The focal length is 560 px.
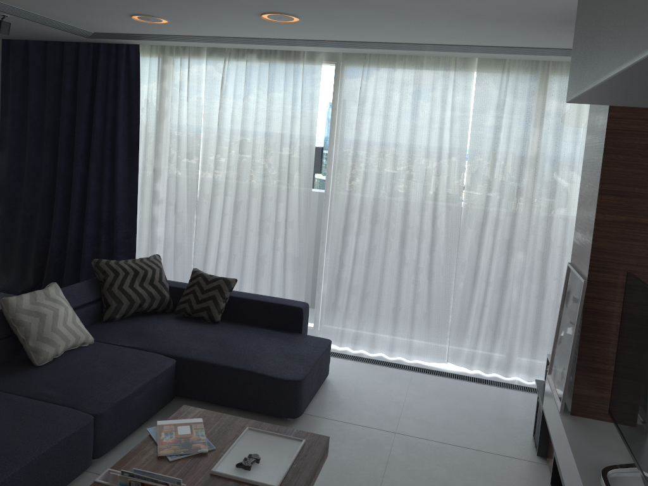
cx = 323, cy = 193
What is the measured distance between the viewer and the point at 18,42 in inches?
217

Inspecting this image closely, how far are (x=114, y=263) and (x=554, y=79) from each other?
371 cm

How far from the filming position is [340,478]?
3.00 m

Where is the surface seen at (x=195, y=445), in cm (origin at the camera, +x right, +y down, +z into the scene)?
(-59, 116, 256)

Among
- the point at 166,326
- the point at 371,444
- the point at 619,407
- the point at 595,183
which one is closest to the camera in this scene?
the point at 619,407

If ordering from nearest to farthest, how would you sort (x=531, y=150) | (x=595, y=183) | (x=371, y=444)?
(x=595, y=183) < (x=371, y=444) < (x=531, y=150)

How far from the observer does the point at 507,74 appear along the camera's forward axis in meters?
4.38

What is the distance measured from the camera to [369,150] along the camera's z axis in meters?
4.73

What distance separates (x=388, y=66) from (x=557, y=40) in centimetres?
143

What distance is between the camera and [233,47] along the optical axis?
16.0 feet

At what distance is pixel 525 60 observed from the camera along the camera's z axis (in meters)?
4.39

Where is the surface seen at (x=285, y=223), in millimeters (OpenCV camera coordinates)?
(-348, 274, 5000)

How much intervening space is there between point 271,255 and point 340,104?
4.91 feet

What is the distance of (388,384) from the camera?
167 inches

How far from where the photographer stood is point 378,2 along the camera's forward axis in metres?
2.99

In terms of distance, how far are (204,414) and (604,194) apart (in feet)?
7.53

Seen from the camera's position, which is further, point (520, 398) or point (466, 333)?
point (466, 333)

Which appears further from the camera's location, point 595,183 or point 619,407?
point 595,183

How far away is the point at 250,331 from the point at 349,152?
1.70 meters

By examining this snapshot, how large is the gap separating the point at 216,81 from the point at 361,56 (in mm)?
1368

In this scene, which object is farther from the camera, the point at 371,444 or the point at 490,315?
the point at 490,315

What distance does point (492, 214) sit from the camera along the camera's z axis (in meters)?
4.55

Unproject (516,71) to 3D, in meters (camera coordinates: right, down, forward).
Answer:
(1.51, -0.96, 4.41)
